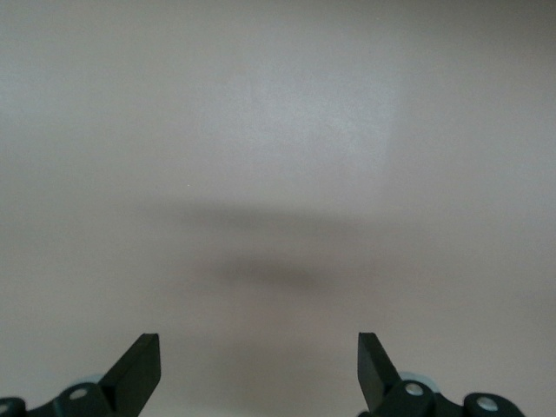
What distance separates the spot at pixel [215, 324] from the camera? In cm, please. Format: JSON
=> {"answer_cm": 50.9}
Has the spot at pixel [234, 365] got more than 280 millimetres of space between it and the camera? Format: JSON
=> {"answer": true}
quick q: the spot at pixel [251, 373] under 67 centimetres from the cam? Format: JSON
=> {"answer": true}
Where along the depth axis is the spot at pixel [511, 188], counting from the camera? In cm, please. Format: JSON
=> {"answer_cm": 46.3}
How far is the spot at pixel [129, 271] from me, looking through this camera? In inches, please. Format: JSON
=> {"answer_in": 19.7}
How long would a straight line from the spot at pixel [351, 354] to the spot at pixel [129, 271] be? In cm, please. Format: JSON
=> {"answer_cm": 35.7}
